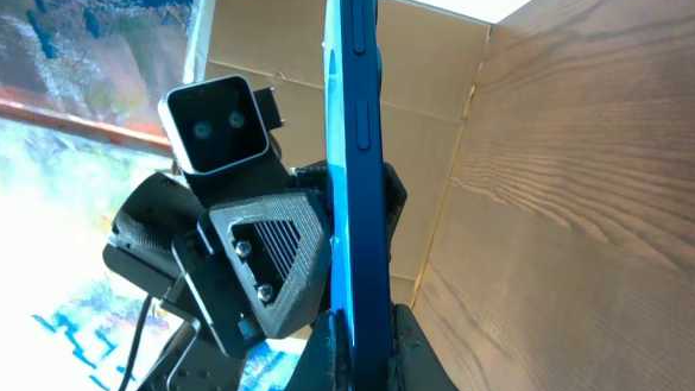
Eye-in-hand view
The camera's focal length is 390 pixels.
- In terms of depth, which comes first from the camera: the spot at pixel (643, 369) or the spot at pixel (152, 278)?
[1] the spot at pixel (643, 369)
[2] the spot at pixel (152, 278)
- [2]
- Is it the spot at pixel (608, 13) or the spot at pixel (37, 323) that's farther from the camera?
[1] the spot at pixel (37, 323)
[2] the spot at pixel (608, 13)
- [1]
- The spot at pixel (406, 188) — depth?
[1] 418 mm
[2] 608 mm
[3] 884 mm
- [3]
